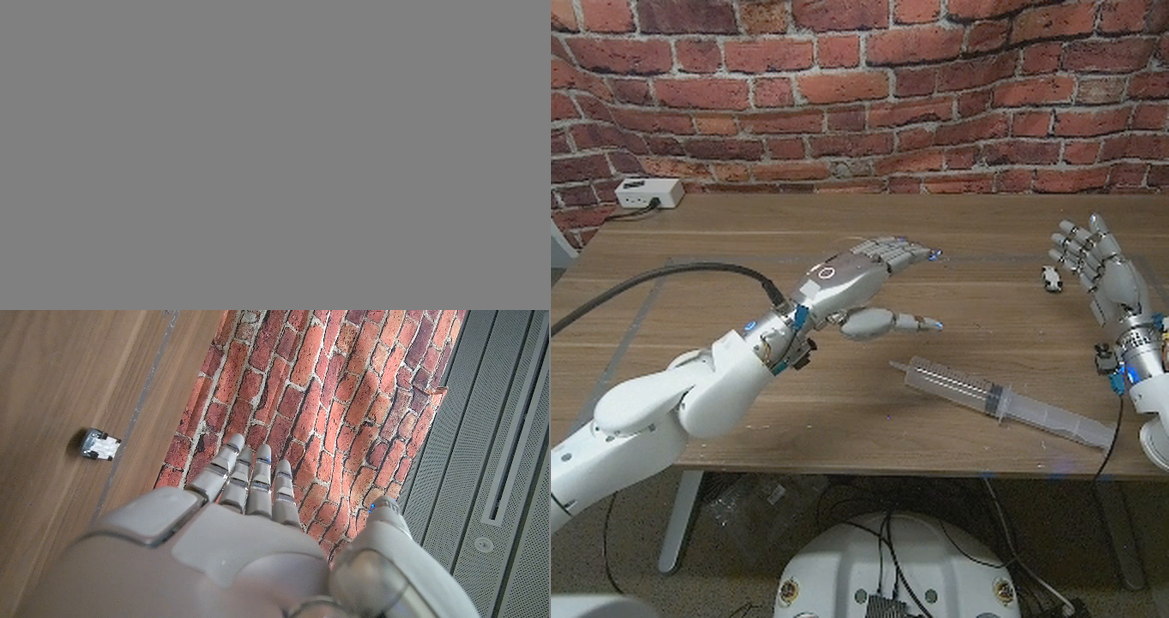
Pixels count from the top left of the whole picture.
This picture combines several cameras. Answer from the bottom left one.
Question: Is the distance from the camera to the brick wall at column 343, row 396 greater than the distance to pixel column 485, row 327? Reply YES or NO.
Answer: NO

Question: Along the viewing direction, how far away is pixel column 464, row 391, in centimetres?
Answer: That's 132.9 cm.

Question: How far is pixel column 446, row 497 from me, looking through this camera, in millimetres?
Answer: Depth: 1209 mm.

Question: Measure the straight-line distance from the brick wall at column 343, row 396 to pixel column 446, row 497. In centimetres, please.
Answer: Looks like 105.2 cm.

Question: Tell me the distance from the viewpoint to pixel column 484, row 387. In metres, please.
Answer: That's 1.243 m.

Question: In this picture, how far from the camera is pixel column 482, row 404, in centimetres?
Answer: The depth is 122.1 cm.

